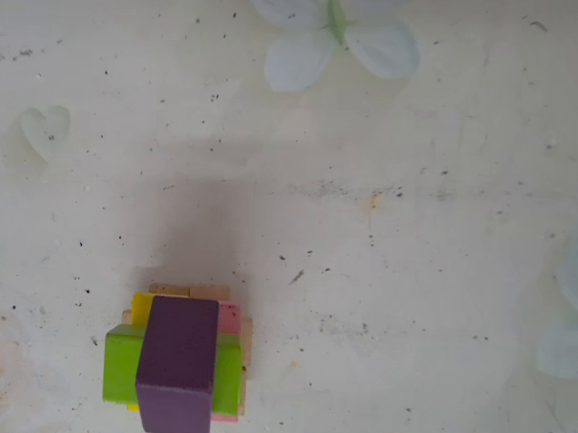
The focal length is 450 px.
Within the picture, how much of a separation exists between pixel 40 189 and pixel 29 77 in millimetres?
68

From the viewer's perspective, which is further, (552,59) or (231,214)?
(552,59)

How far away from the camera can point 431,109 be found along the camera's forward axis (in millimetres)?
304

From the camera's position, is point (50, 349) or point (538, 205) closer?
point (50, 349)

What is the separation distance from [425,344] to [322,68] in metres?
0.166

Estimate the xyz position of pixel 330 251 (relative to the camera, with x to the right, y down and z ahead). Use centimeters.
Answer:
(2.1, 2.2, 28.9)

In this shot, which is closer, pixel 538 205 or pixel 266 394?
pixel 266 394

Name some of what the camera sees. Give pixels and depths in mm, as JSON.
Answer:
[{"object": "tower", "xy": [178, 360], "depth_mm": 164}, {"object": "green blocks", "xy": [120, 365], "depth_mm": 181}]

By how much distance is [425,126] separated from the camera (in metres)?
0.303

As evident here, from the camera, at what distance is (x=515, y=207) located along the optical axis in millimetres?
307

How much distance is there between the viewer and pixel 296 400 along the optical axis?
11.02 inches

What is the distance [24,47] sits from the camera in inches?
10.62

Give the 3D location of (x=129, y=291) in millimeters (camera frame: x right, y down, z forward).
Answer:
(-101, 45, 269)

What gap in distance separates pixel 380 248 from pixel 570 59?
0.457ft

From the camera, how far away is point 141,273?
271 millimetres

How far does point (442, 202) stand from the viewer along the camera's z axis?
0.988ft

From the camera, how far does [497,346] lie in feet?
0.985

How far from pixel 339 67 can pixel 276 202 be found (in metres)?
0.083
